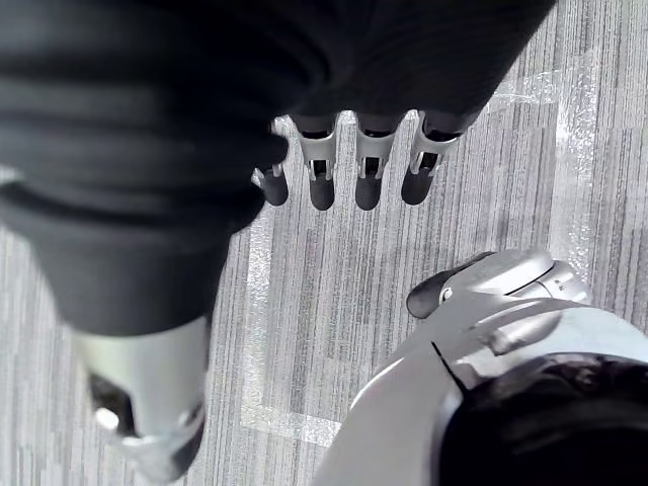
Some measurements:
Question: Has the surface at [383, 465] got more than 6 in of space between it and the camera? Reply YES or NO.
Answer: NO

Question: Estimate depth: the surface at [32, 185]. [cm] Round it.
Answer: 5

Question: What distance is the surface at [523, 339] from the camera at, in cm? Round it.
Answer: 14

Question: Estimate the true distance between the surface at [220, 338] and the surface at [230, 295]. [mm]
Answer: 106

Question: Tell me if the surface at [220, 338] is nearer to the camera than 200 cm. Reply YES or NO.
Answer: YES

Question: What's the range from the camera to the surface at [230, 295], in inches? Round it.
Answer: 28

